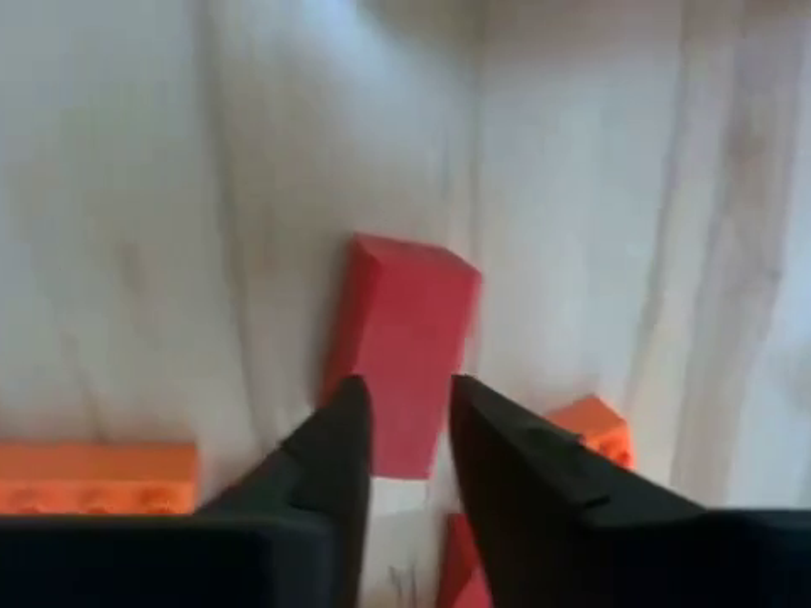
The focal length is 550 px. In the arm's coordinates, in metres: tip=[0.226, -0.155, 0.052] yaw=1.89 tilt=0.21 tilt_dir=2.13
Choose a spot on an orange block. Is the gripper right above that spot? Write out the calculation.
Orange block: pixel (5, 478)
Where the gripper would land: (382, 347)
Gap right in the image ~ -0.095 m
Gap up in the image ~ -0.034 m
Image right, in the arm's axes = (cos(yaw), sin(yaw)) = (cos(1.89), sin(1.89)) = (-0.314, 0.949)
Image up, in the arm's axes = (-sin(yaw), cos(yaw)) = (-0.949, -0.314)
Move = gap right * image right + gap up * image up = -0.095 * (-0.314, 0.949) + (-0.034) * (-0.949, -0.314) = (0.062, -0.079) m
Goal = tip + move = (0.226, -0.155) + (0.062, -0.079) = (0.288, -0.234) m
Distance to move = sqrt(0.062**2 + (-0.079)**2) = 0.100 m
Lined up (within 0.02 m)? 0.100 >= 0.02, so no
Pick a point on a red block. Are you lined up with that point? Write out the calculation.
Red block: pixel (411, 287)
Where the gripper would land: (382, 347)
Gap right in the image ~ 0.007 m
Gap up in the image ~ 0.016 m
Image right, in the arm's axes = (cos(yaw), sin(yaw)) = (cos(1.89), sin(1.89)) = (-0.314, 0.949)
Image up, in the arm's axes = (-sin(yaw), cos(yaw)) = (-0.949, -0.314)
Move = gap right * image right + gap up * image up = 0.007 * (-0.314, 0.949) + 0.016 * (-0.949, -0.314) = (-0.017, 0.002) m
Goal = tip + move = (0.226, -0.155) + (-0.017, 0.002) = (0.209, -0.153) m
Distance to move = sqrt((-0.017)**2 + 0.002**2) = 0.017 m
Lined up (within 0.02 m)? 0.017 < 0.02, so yes
